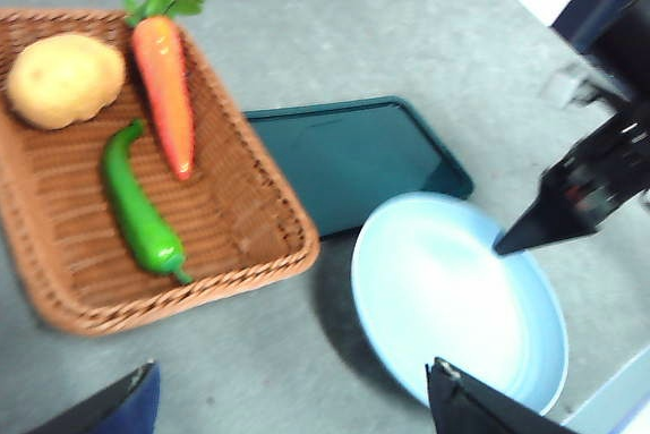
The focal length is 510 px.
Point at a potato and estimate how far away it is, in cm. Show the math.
Position in the image: (63, 78)
Endpoints: (8, 97), (124, 60)
Size in the image = √((124 − 8)² + (97 − 60)²) = 122 px
Actual size ≈ 9.6 cm
Depth = focal length × actual size ÷ size in the image = 510 × 9.6 ÷ 122 = 40.1 cm
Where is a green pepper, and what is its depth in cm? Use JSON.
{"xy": [138, 213], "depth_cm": 36.5}
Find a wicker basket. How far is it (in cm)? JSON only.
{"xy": [264, 183], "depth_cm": 40.5}
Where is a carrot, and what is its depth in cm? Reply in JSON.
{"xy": [165, 93], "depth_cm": 43.0}
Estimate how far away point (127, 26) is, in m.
0.46
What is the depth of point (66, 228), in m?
0.38
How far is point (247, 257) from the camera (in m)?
0.41
